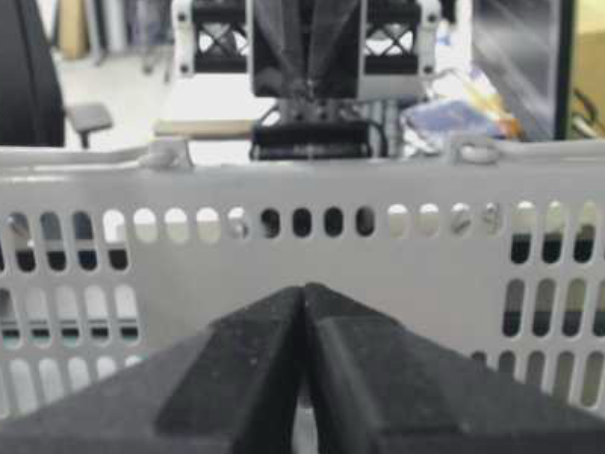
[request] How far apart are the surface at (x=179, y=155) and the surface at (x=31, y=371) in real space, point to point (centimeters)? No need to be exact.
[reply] 12 centimeters
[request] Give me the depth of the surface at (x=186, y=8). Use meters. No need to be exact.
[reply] 0.50 meters
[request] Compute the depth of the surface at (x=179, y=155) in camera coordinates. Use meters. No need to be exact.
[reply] 0.39 meters
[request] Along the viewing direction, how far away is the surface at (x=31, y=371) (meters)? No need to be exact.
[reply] 0.42 meters
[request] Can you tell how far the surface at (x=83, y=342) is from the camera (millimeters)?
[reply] 421 millimeters
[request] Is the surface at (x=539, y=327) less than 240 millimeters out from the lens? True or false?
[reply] false
